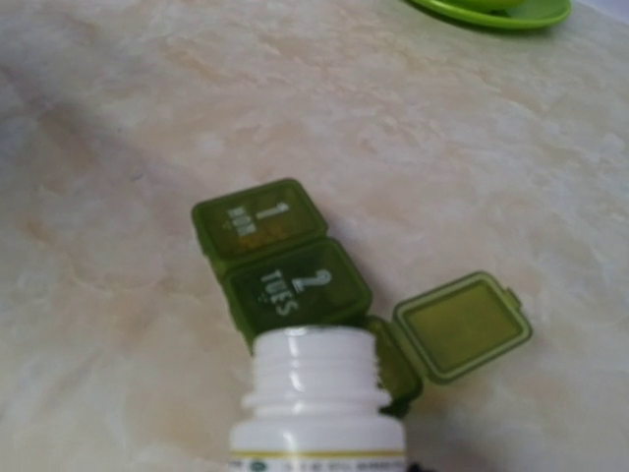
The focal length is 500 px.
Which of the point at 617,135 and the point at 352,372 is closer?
the point at 352,372

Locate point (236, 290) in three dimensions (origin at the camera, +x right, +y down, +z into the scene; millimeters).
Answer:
(-22, 16, 146)

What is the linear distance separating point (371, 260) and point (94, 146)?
5.42 inches

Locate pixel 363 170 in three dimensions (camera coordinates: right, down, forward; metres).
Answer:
(0.024, -0.029, 0.221)

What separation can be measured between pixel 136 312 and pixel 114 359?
0.061ft

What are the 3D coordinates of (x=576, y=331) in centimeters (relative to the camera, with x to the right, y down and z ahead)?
(10.0, 3.6, 17.3)

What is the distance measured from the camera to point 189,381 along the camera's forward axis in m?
0.152

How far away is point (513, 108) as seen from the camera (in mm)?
264

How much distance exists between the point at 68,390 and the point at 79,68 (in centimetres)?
19.5

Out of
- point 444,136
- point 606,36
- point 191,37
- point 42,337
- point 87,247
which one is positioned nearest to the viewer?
point 42,337

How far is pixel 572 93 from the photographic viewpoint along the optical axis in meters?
0.283

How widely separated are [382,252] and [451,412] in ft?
0.218

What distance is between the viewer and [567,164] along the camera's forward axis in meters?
0.236

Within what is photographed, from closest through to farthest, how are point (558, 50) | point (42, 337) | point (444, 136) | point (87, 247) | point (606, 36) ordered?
point (42, 337), point (87, 247), point (444, 136), point (558, 50), point (606, 36)

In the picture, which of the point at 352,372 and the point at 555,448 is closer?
the point at 352,372

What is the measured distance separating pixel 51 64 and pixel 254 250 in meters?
0.203

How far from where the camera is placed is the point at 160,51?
27.9cm

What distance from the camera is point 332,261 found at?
15.4cm

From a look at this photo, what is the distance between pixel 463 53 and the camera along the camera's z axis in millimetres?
301

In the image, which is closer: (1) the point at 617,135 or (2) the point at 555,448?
(2) the point at 555,448

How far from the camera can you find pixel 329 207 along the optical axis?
0.671ft

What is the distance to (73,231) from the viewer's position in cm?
18.7

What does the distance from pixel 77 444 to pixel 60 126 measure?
0.159m
